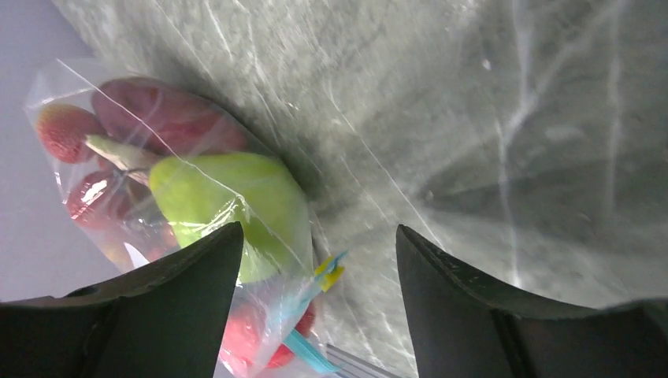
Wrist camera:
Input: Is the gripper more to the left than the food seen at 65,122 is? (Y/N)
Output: N.
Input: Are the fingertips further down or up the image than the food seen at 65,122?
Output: Down.
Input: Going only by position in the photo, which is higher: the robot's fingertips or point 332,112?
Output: Point 332,112.
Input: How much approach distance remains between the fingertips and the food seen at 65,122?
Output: 3.3 inches.
